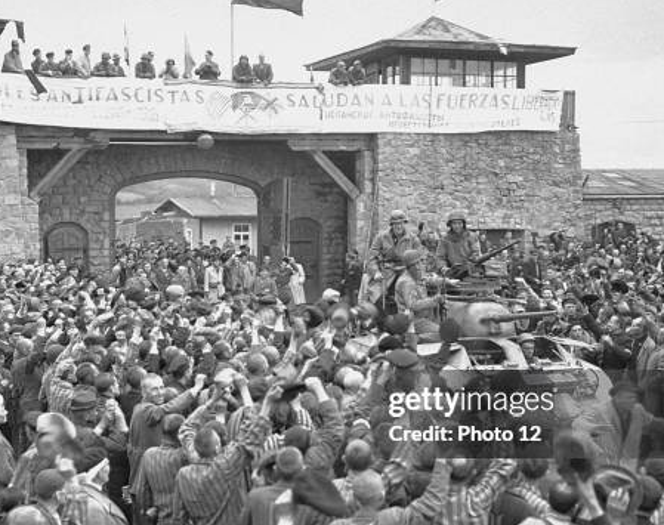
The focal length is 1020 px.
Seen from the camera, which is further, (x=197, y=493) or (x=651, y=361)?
(x=651, y=361)

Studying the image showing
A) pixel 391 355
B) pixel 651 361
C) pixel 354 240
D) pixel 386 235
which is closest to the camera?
pixel 391 355

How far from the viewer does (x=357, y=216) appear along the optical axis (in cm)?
2574

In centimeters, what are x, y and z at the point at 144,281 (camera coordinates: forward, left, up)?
(1867, 347, -35)

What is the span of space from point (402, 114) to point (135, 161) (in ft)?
22.9

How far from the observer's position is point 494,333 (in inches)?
441

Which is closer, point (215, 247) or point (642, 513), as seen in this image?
point (642, 513)

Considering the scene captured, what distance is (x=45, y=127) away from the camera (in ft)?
75.4

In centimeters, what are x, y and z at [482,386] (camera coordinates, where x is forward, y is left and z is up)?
(984, -145, -120)

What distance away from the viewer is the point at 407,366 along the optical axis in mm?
8229

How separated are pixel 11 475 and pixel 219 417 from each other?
8.15 ft

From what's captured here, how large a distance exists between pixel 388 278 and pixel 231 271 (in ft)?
31.5

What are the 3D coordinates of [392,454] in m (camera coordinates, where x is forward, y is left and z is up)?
(6.79, -0.41, -1.29)

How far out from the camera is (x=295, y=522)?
237 inches

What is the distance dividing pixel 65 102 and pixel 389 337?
15.5m

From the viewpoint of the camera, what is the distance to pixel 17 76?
21998 mm

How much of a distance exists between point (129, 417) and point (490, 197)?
17.7m

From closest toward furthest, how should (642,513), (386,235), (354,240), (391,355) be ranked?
(642,513) → (391,355) → (386,235) → (354,240)

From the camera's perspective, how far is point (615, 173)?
36087 millimetres

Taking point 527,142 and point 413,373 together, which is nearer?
point 413,373

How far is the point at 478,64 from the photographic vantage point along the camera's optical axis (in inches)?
1095

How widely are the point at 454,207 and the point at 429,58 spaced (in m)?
4.30

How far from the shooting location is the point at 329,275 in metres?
27.4
